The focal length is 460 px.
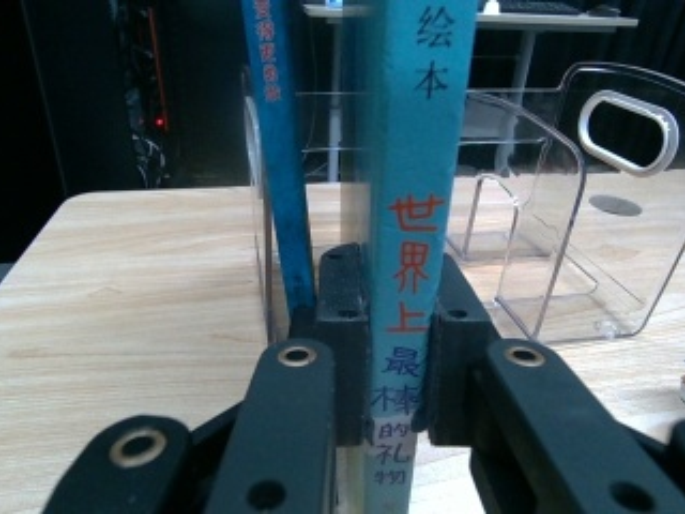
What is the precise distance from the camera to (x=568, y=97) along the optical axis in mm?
337

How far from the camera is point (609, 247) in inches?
12.35

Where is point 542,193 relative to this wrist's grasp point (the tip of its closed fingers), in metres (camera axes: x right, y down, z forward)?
(0.103, -0.042, 0.148)

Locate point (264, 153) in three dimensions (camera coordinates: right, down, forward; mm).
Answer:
(-20, -26, 116)

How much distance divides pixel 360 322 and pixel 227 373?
0.206 meters

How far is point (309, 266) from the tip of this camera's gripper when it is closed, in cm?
2.0

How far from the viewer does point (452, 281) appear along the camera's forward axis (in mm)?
87

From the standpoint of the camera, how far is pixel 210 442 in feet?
0.205

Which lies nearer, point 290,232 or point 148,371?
point 290,232

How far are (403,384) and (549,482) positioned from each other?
3.3cm

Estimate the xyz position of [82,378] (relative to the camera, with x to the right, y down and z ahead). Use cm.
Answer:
(-14.5, 6.8, 25.5)

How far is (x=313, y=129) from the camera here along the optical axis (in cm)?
31.8

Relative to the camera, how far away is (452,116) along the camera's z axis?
61 millimetres

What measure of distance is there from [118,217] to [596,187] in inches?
15.36

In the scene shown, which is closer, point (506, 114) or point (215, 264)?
point (506, 114)

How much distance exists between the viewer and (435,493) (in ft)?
0.678

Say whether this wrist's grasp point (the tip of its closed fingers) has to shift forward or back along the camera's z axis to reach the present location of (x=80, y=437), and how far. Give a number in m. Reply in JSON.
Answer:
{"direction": "forward", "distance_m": 0.110}

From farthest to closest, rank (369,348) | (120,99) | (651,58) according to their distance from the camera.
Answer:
(651,58) > (120,99) > (369,348)

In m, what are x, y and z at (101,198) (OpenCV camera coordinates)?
(-0.235, -0.057, 0.448)

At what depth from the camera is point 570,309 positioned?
0.318 m

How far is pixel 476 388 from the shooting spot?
0.074 meters

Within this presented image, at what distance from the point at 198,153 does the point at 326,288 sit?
6.447ft

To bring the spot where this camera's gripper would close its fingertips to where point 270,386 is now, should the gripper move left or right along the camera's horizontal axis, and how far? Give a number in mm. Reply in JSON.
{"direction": "left", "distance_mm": 19}

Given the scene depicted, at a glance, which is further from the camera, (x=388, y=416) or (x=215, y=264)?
(x=215, y=264)

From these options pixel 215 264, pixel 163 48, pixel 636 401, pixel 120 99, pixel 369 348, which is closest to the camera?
pixel 369 348

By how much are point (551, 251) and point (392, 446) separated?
201 millimetres

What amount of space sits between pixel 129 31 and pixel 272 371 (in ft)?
6.337
